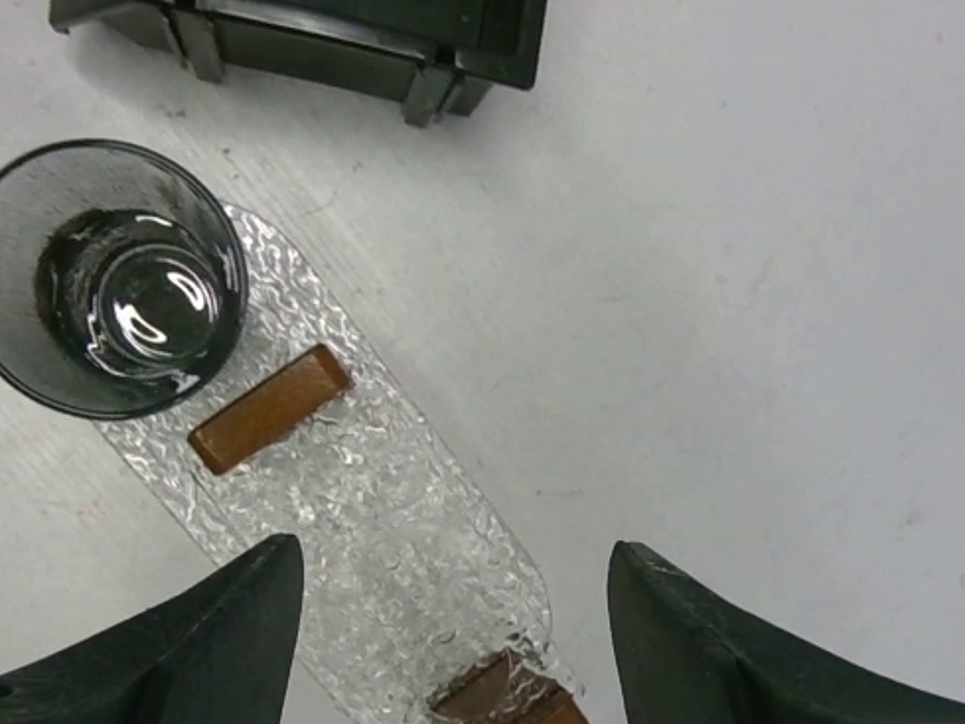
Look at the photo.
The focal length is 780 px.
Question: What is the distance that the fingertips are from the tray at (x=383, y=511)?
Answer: Approx. 22.2 cm

